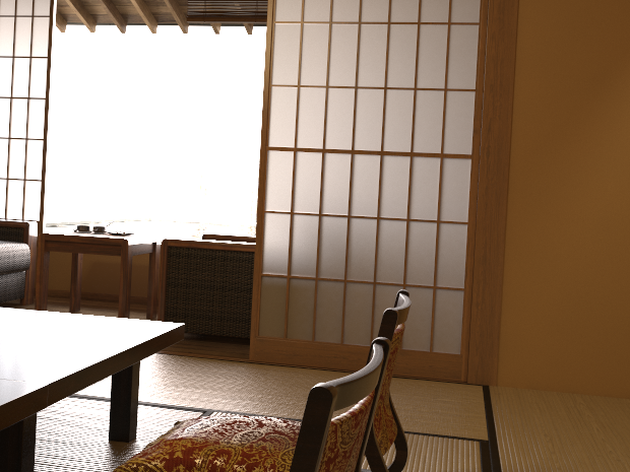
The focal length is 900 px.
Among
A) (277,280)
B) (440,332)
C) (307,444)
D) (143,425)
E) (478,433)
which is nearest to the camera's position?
(307,444)

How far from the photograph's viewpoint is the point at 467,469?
2.76 metres

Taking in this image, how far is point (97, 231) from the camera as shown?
5224mm

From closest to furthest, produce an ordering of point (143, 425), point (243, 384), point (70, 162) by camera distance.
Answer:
point (143, 425), point (243, 384), point (70, 162)

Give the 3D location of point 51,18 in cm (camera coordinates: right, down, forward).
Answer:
(-183, -151, 608)

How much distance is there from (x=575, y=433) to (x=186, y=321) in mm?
2082

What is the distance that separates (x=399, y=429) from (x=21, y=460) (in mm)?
1025

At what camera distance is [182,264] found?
4611 millimetres

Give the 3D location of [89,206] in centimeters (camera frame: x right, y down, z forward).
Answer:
(-318, -41, 1252)

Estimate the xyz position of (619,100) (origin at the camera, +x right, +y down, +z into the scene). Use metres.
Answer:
(1.29, -0.58, 3.92)

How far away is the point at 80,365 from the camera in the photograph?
2141 mm

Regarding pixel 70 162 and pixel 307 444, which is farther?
pixel 70 162

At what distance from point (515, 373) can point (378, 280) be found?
10.8ft

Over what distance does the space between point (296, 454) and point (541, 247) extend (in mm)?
2966

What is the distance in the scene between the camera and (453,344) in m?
6.84

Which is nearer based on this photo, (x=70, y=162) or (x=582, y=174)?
(x=582, y=174)

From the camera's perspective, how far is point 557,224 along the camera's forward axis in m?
3.98

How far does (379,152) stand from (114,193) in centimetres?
891

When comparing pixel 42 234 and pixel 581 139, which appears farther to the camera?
pixel 42 234

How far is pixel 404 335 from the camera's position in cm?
682

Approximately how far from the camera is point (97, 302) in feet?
19.4

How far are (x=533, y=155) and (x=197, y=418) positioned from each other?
6.88 feet

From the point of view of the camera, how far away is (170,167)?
485 inches
